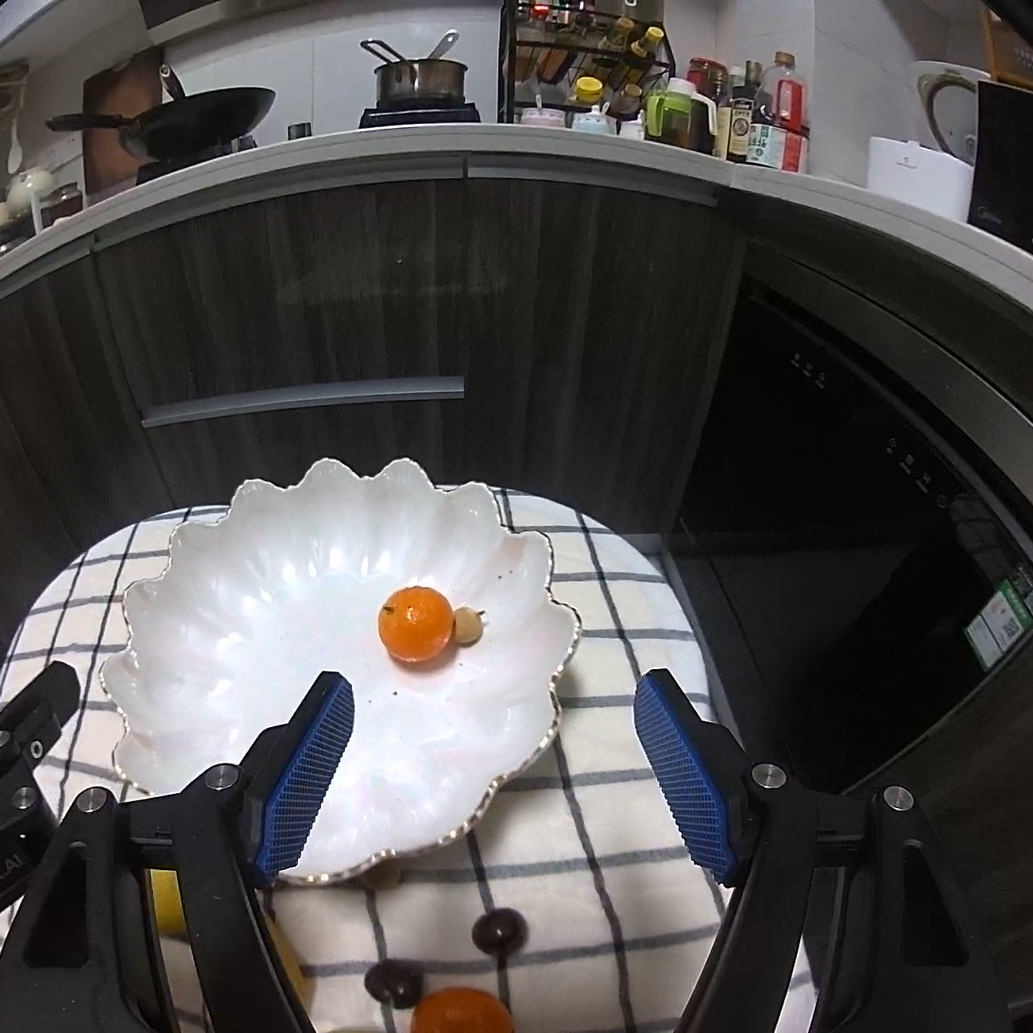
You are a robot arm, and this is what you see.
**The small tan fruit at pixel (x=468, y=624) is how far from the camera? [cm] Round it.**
Approx. 31 cm

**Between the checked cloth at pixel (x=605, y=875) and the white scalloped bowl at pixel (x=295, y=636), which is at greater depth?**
The white scalloped bowl

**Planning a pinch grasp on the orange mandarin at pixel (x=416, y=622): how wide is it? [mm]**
Approx. 47 mm

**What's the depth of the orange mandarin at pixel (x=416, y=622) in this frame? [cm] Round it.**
Approx. 28 cm

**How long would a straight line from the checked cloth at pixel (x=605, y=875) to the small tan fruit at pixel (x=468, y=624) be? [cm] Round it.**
Approx. 17 cm

